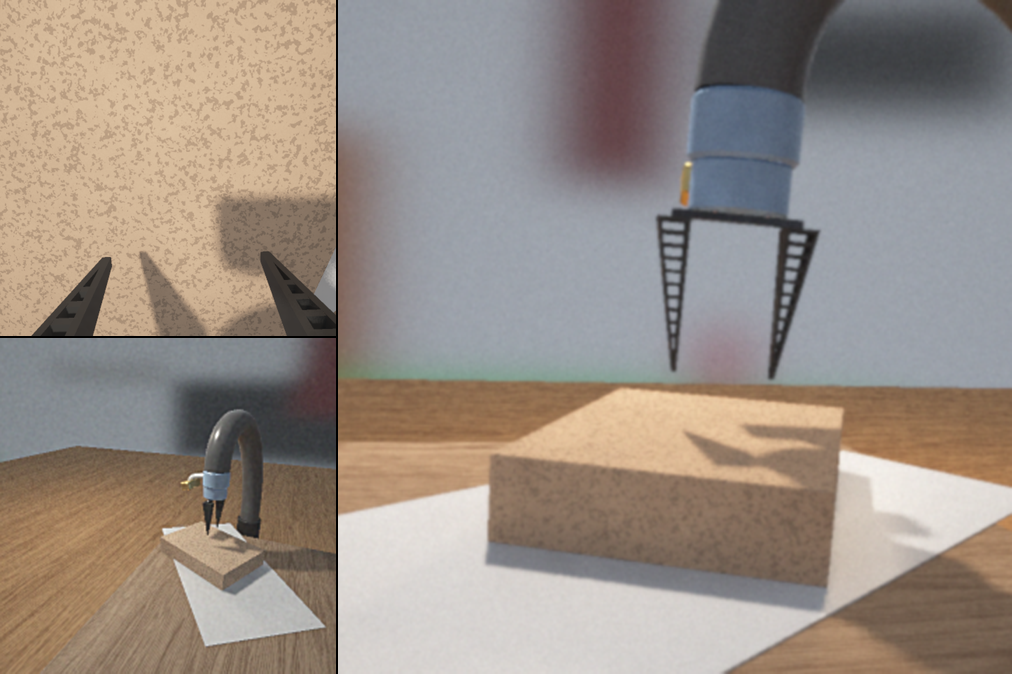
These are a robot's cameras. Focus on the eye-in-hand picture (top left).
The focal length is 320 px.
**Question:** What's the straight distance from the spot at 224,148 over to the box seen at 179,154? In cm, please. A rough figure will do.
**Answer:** ~2 centimeters

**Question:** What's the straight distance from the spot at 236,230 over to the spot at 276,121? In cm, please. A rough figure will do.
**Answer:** ~6 centimeters

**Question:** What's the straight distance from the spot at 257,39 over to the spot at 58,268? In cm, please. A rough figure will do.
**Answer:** ~16 centimeters

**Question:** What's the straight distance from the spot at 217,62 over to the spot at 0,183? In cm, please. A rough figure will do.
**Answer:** ~12 centimeters

